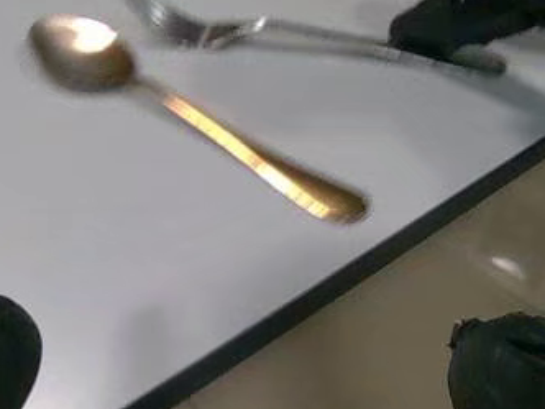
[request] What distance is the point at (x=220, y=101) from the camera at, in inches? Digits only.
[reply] 11.0
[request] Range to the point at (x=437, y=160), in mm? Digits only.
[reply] 266
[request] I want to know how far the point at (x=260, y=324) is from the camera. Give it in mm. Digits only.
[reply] 206
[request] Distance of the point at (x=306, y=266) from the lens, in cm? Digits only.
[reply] 22.1
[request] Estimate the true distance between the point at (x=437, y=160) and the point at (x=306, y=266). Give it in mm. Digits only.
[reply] 77
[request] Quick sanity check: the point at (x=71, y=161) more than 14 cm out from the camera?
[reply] yes
